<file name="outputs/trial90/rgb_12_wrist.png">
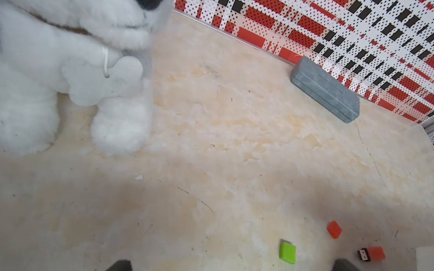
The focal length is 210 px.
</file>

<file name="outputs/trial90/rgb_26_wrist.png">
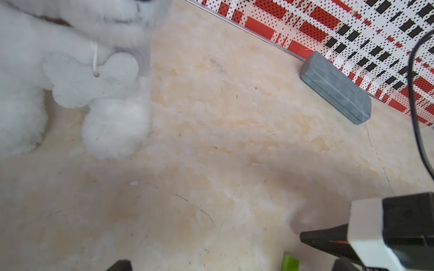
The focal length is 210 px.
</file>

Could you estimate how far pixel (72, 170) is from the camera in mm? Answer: 193mm
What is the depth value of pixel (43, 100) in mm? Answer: 187mm
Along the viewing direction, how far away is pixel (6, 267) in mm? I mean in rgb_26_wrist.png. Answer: 150mm
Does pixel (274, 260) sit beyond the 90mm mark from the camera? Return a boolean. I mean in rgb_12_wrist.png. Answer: true
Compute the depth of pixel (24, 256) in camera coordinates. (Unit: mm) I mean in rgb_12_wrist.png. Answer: 163mm
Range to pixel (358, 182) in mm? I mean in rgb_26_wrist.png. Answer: 342mm
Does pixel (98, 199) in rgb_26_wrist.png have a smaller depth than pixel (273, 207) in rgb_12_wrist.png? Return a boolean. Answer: true
